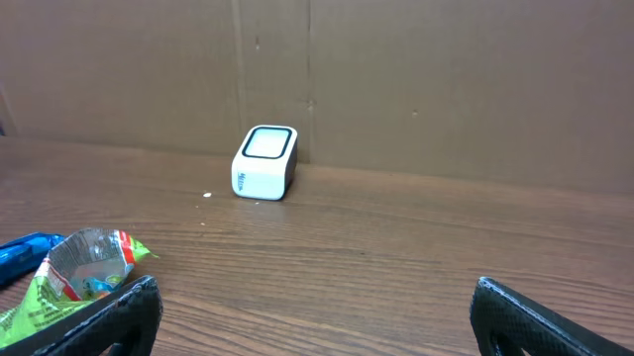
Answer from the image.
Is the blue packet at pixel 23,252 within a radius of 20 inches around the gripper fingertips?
yes
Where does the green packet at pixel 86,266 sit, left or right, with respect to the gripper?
left
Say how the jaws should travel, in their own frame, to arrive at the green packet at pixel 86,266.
8.7 inches to the left; 5.3 inches down; 6.7 inches forward
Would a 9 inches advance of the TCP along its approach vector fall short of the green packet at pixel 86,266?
no
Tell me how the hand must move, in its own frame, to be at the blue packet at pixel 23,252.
12.7 inches to the left; 6.0 inches down; 8.3 inches forward
